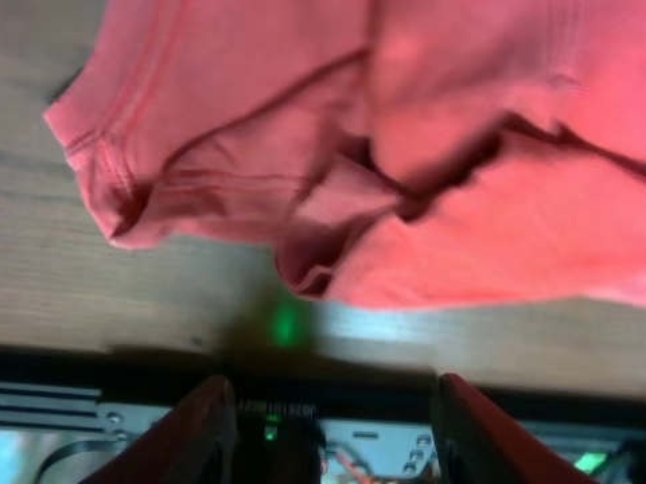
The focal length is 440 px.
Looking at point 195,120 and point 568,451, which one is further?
point 568,451

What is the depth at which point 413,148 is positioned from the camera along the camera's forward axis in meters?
0.143

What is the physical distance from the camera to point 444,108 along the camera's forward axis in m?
0.133

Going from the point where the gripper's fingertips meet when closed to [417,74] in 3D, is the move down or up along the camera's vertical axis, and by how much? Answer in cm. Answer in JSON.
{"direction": "up", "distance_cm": 8.5}

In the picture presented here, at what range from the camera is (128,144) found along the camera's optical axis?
0.533 feet

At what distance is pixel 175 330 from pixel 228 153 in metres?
0.126

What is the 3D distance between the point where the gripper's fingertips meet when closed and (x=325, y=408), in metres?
0.170

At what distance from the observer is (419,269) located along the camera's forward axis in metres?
0.171

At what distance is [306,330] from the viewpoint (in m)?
0.242

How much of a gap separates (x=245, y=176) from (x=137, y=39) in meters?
0.057

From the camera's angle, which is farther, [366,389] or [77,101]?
[366,389]

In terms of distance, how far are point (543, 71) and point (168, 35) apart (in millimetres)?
117

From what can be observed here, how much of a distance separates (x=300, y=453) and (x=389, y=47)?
0.211 metres

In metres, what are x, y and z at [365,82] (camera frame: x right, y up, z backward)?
(0.015, 0.054, -0.148)

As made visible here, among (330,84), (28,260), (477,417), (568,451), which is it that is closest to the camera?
(477,417)

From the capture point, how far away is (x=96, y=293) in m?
0.229

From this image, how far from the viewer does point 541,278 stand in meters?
0.175

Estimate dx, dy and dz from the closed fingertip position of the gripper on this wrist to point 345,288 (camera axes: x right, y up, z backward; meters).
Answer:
(0.008, 0.015, -0.086)

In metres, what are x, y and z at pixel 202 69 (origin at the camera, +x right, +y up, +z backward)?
(-0.041, 0.059, -0.150)

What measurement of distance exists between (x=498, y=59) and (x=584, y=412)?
0.247 m

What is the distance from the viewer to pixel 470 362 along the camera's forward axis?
0.255 metres

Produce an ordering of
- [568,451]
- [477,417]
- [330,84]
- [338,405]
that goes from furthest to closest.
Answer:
[568,451]
[338,405]
[330,84]
[477,417]

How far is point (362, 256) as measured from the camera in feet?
0.544

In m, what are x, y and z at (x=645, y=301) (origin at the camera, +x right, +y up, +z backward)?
(0.152, -0.028, -0.200)

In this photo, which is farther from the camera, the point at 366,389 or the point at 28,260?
the point at 366,389

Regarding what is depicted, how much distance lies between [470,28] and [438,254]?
76 mm

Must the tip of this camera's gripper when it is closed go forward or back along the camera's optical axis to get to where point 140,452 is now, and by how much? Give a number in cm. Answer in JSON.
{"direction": "back", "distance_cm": 3.4}
